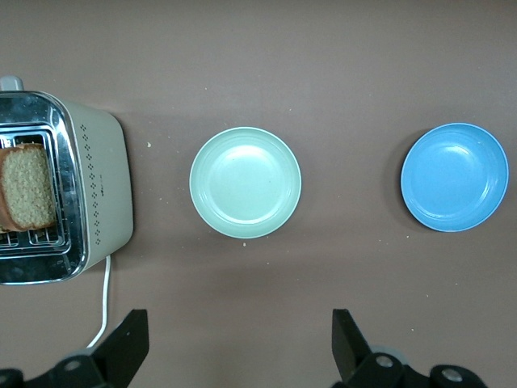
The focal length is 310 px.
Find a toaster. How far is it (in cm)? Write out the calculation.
Pixel: (81, 137)
Endpoints: (66, 100), (66, 279)
Size in pixels = 279 - 100 = 179 px
Real size ~ 23.5 cm
Distance from the camera = focal length * real size / size in pixels = 310 * 23.5 / 179 = 40.7 cm
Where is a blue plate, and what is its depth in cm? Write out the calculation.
Pixel: (455, 170)
Endpoints: (454, 123), (454, 231)
Size in pixels = 231 - 123 = 108 px
Real size ~ 19.6 cm
Distance from the camera = focal length * real size / size in pixels = 310 * 19.6 / 108 = 56.3 cm
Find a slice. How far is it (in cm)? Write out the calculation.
Pixel: (27, 206)
Endpoints: (27, 144), (27, 229)
Size in pixels = 229 - 144 = 85 px
Real size ~ 10.5 cm
Distance from the camera = focal length * real size / size in pixels = 310 * 10.5 / 85 = 38.3 cm
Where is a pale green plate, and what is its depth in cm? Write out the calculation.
Pixel: (245, 173)
Endpoints: (245, 127), (245, 238)
Size in pixels = 238 - 127 = 111 px
Real size ~ 19.8 cm
Distance from the camera = focal length * real size / size in pixels = 310 * 19.8 / 111 = 55.3 cm
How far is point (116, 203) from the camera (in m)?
0.499
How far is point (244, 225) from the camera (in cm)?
57.5
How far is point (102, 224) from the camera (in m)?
0.452
